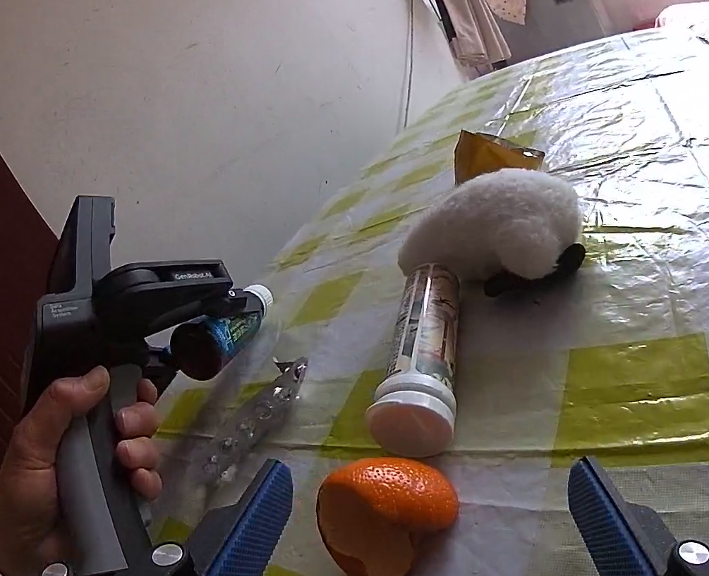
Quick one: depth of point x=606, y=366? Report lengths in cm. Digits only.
13.8
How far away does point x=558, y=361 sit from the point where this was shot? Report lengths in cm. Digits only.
15.5
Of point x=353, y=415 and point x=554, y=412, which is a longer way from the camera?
point x=353, y=415
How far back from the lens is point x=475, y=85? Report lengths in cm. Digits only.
86.0
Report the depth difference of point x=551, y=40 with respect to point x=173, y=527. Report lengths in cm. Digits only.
140.0
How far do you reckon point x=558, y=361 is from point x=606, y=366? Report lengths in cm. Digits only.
2.1
